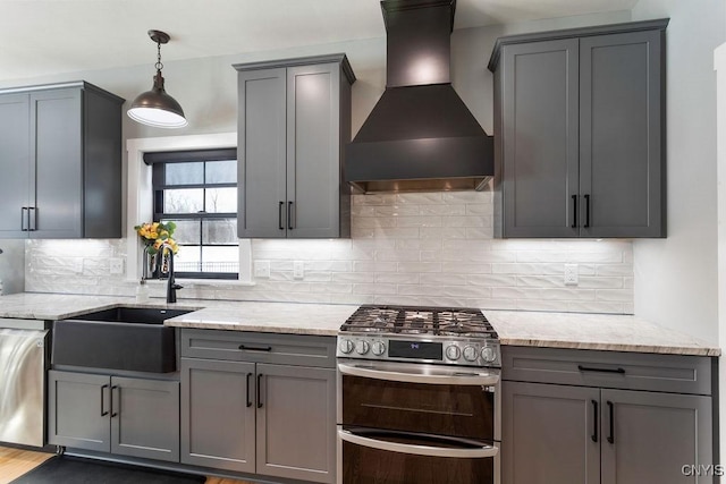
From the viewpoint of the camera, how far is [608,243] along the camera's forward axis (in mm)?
2238

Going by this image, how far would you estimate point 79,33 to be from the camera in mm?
2461

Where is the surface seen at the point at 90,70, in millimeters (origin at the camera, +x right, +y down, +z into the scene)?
(-2346, -1473, 3033)

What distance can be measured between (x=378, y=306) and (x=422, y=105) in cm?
131

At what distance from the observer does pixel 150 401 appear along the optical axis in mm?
2080

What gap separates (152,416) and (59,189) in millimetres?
1855

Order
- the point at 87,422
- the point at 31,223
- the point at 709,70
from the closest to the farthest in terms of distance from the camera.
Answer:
the point at 709,70
the point at 87,422
the point at 31,223

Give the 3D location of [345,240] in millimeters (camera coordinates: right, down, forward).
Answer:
(-128, -8, 2578)

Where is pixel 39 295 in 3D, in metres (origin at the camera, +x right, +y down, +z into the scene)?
(-2.75, 0.45, 2.99)

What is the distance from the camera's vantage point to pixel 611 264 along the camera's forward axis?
2.23 meters

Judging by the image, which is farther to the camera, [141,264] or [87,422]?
[141,264]

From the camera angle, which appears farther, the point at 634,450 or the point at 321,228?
the point at 321,228

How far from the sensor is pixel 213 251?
9.74 feet

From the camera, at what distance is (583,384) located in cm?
164

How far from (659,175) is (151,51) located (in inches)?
138

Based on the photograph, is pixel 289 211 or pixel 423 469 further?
pixel 289 211

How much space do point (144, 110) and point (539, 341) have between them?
8.97 feet

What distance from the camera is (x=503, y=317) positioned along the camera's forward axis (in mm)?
2152

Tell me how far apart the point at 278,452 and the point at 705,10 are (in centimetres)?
301

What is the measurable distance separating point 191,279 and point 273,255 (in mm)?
797

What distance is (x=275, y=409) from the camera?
76.4 inches

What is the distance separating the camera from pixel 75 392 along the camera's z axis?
2180 millimetres

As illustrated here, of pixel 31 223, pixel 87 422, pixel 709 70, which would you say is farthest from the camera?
pixel 31 223
